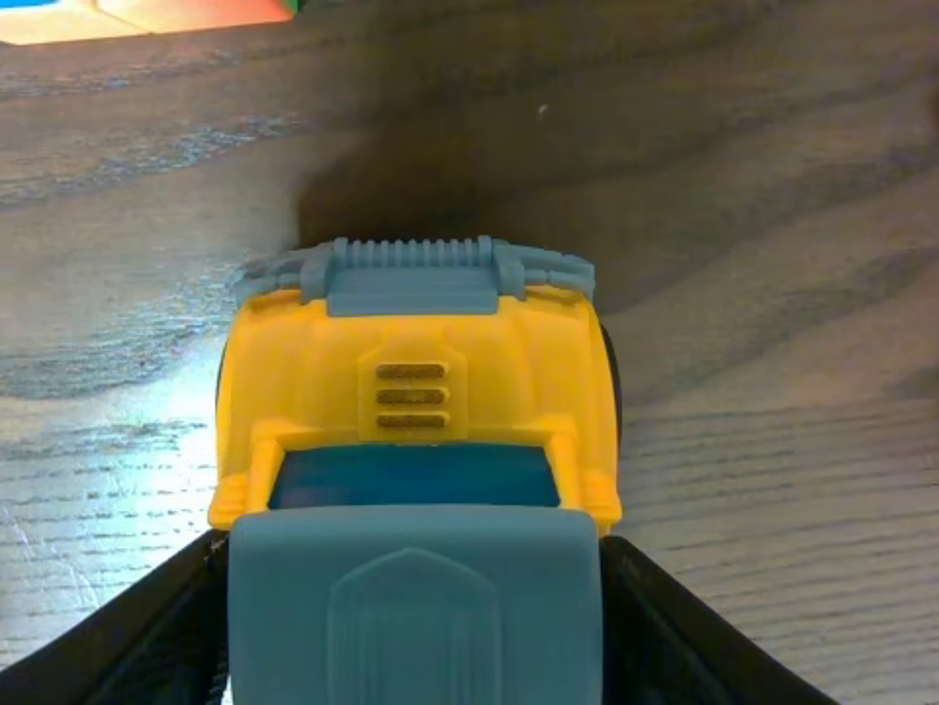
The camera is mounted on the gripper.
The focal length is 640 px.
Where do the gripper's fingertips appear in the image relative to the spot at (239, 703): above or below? above
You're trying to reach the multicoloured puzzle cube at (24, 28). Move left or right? left
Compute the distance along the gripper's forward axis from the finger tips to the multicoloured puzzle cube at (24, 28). 4.5 cm
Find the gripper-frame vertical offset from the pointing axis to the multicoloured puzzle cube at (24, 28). 7.6 cm up
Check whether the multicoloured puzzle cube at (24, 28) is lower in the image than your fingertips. no
